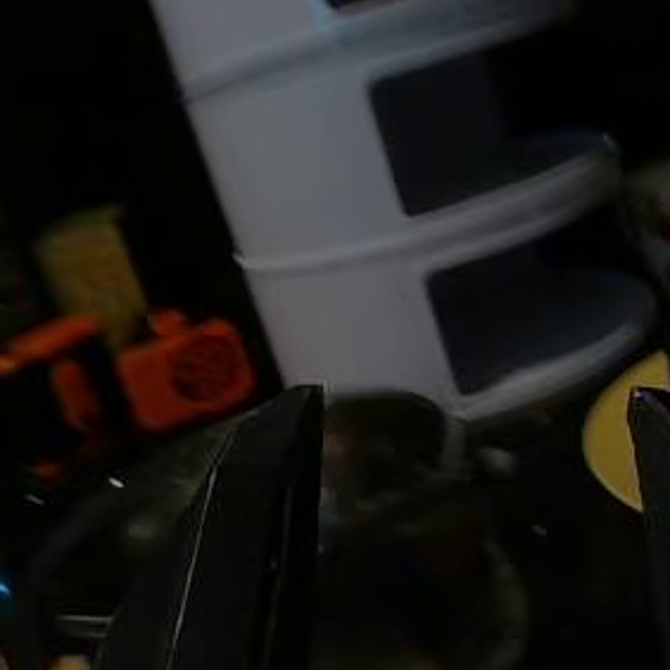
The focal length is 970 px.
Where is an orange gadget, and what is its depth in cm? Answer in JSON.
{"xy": [134, 381], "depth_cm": 64.1}
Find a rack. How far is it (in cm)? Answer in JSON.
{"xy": [345, 81], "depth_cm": 46.1}
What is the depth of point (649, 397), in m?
0.11
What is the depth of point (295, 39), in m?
0.46
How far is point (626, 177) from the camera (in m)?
0.61
